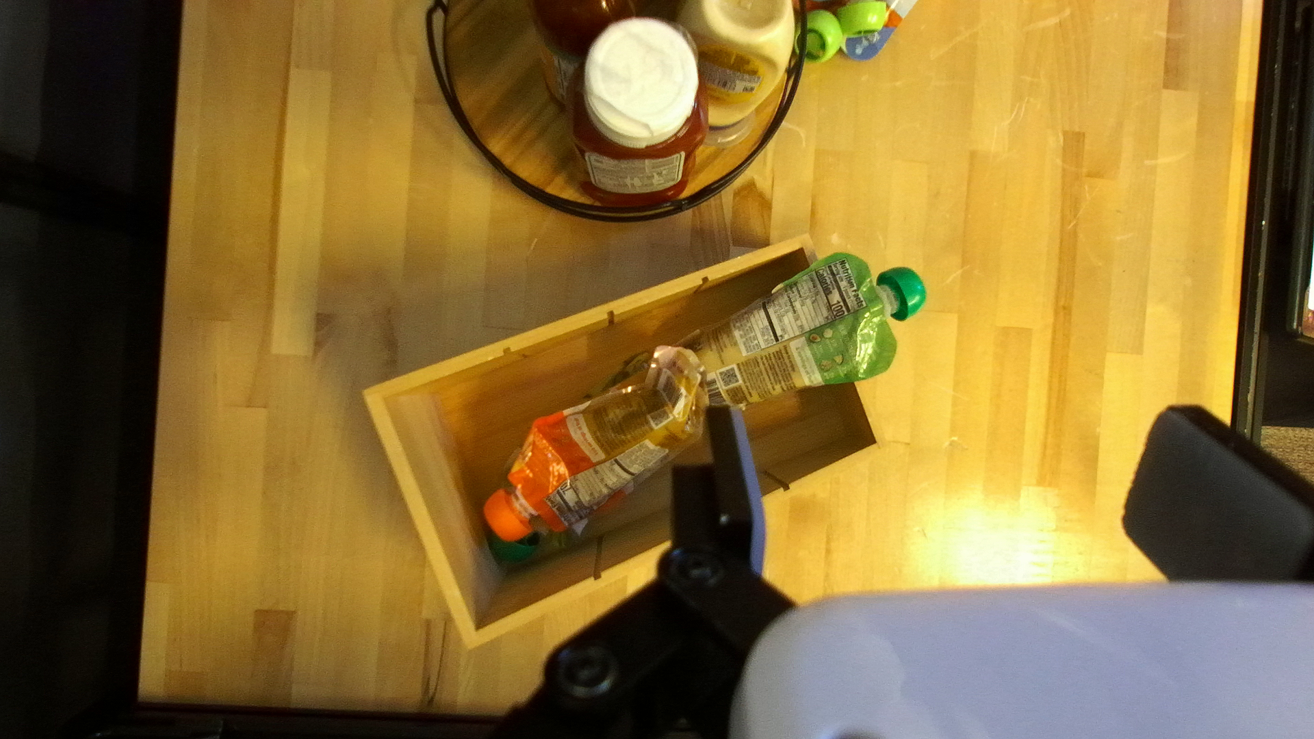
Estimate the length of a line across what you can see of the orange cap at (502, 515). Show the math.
True size ≈ 3.1 cm
Edges: (489, 496), (519, 539)
Size in pixels = √((519 − 489)² + (539 − 496)²) = 52 px
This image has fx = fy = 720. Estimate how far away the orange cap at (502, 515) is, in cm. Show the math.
Depth = focal length × true size / size in pixels = 720 × 3.1 / 52 = 42.9 cm
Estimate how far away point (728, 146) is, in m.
0.472
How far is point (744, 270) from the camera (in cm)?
44.3
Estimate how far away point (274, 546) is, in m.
0.493
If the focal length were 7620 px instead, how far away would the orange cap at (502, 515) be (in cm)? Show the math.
Depth = focal length × true size / size in pixels = 7620 × 3.1 / 52 = 454.3 cm
